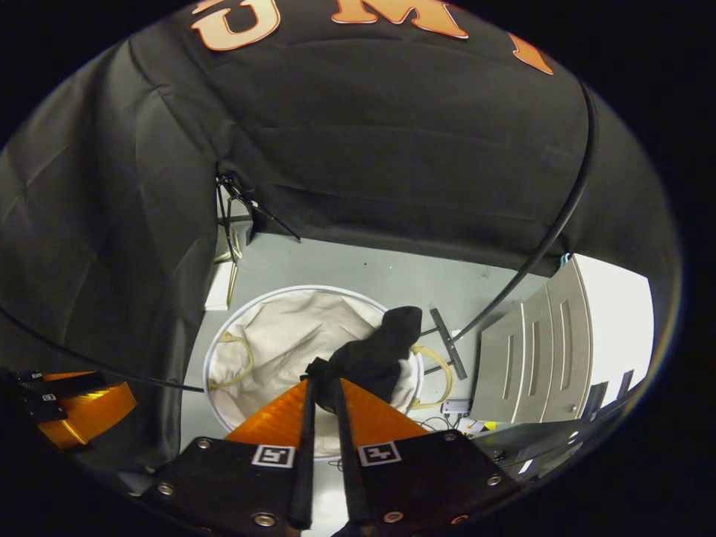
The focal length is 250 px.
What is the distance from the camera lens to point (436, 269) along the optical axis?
109.4 cm

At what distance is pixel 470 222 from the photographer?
904mm

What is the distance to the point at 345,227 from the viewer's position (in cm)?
109.2

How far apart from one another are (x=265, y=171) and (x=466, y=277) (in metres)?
1.046

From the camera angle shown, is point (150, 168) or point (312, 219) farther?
point (312, 219)

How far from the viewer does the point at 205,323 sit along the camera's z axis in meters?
0.944

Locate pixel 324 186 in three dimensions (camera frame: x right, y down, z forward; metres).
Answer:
(-0.122, -0.373, 0.888)

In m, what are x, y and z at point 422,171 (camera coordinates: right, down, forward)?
(0.240, -0.382, 0.756)

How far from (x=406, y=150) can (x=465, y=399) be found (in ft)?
3.395

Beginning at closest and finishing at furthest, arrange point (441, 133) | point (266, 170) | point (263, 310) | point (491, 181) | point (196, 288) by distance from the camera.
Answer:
point (263, 310)
point (441, 133)
point (491, 181)
point (266, 170)
point (196, 288)

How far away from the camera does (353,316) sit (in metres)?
0.550

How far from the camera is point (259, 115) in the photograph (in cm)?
61.1

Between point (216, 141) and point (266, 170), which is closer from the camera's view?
point (216, 141)

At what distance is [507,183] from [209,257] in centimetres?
134.0

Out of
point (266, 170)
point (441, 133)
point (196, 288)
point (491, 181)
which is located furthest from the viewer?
point (196, 288)

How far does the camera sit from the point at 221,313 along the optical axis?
3.204 feet

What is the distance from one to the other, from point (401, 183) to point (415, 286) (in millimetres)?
506

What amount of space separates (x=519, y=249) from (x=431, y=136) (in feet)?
2.374

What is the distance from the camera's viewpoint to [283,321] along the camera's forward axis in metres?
0.524

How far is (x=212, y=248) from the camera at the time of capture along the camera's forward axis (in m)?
0.979

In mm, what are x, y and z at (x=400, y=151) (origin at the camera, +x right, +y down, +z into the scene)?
(157, -441, 698)

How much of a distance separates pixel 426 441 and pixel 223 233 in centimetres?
122.5

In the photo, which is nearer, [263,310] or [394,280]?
[263,310]
